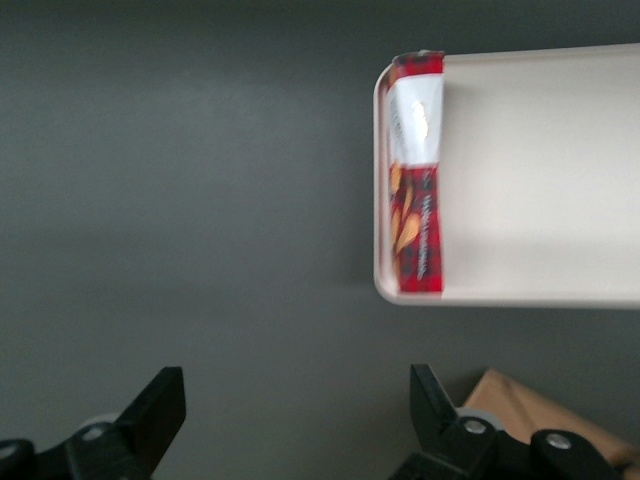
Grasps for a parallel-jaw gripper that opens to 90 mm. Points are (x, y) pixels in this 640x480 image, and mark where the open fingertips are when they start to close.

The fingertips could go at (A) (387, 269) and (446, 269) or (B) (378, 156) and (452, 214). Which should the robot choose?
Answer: B

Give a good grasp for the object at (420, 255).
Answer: [[384, 180], [446, 177]]

